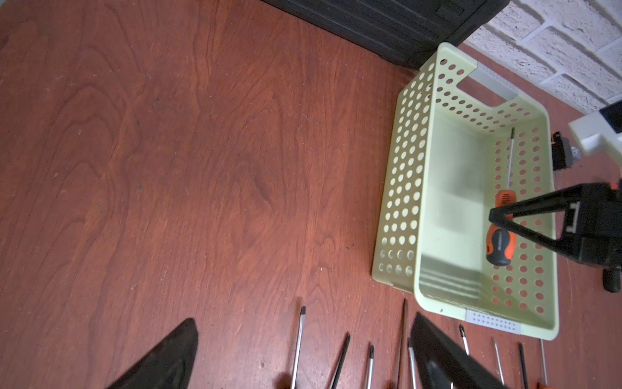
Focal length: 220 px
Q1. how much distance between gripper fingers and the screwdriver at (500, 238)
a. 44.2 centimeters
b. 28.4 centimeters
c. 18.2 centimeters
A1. b. 28.4 centimeters

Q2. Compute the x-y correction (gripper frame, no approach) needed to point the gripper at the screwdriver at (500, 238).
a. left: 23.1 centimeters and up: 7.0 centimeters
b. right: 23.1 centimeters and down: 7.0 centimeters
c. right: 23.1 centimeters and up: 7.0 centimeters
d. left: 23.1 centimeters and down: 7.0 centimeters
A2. b. right: 23.1 centimeters and down: 7.0 centimeters

